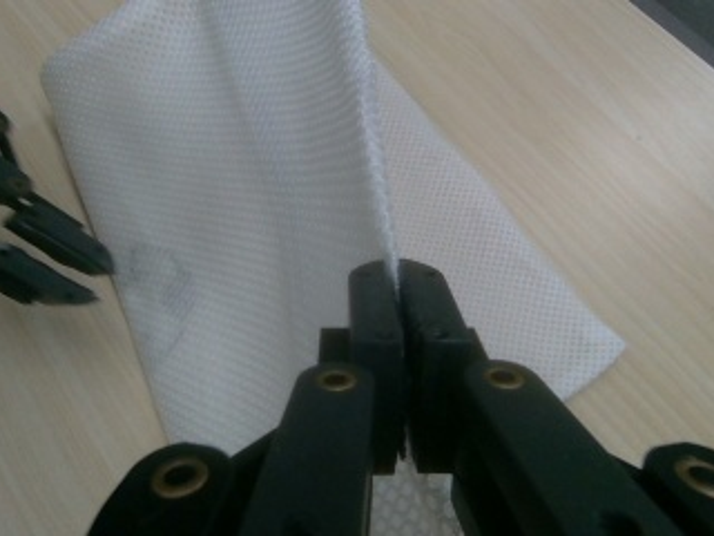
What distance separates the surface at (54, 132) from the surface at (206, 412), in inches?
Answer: 7.1 inches
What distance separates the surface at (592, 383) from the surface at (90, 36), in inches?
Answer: 12.6 inches
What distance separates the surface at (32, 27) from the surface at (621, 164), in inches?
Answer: 14.6 inches
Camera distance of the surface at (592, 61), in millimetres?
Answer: It's 329 millimetres away.
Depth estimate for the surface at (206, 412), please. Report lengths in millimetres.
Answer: I'd estimate 215 millimetres.
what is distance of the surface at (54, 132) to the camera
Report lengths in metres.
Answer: The depth is 0.265 metres.
